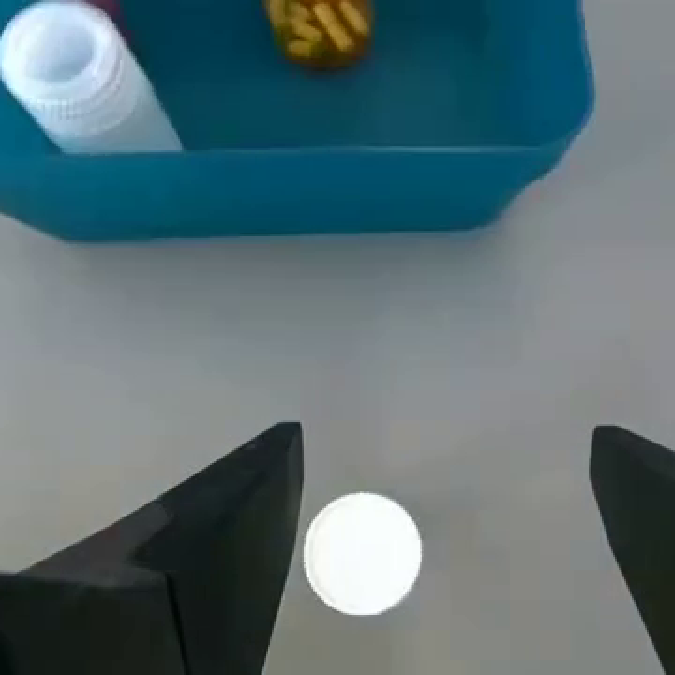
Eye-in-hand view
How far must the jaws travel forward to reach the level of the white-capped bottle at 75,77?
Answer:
0.067 m
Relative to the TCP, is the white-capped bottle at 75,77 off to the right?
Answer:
No
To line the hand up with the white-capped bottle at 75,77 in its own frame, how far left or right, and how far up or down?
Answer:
Left 0.090 m / up 0.066 m
